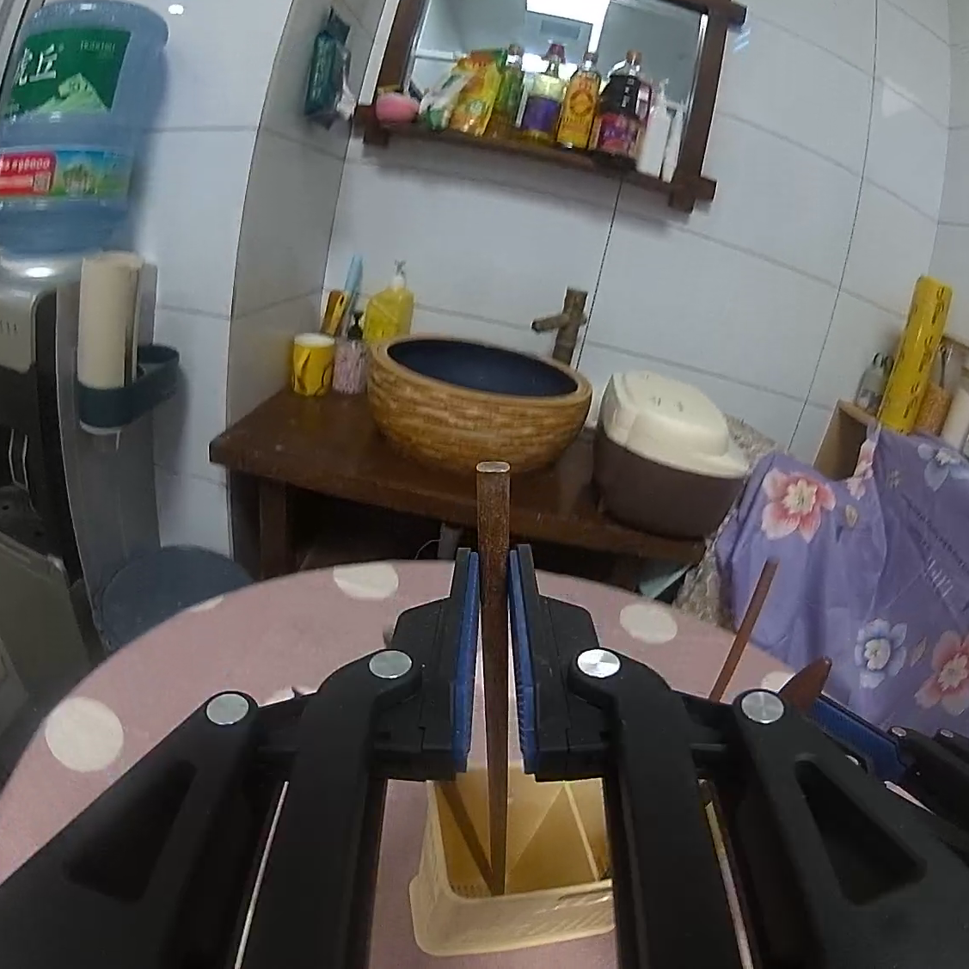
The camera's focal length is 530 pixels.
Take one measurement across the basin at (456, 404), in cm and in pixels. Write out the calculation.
Actual size ≈ 34.5 cm
Edges: (368, 390), (582, 425)
Size in pixels = sqrt((582 - 368)^2 + (425 - 390)^2) = 217 px
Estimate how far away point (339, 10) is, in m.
0.711
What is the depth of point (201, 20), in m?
0.563
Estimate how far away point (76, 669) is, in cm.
66.2
